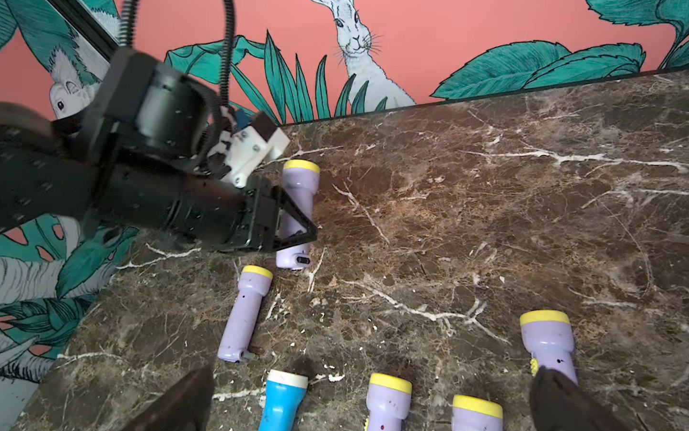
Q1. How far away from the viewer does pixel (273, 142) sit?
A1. 14.4 inches

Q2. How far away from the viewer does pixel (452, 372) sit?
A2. 14.0 inches

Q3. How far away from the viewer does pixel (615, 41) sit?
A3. 18.1 inches

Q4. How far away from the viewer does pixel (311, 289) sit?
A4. 19.2 inches

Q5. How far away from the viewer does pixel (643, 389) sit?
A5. 11.1 inches

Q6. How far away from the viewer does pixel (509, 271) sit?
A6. 15.2 inches

